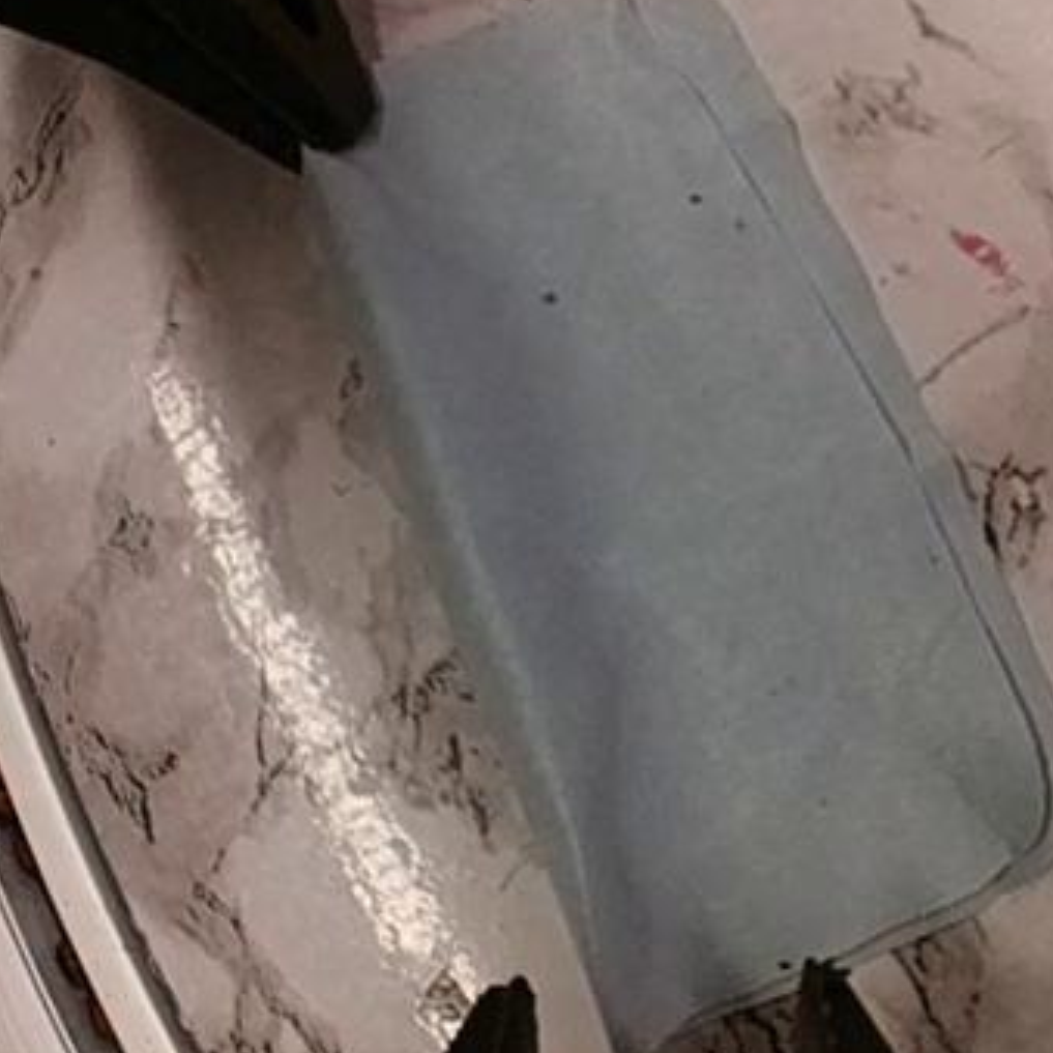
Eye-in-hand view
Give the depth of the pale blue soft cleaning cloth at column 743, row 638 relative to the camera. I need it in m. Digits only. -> 0.129
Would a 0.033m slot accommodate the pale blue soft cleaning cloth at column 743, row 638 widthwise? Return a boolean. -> False
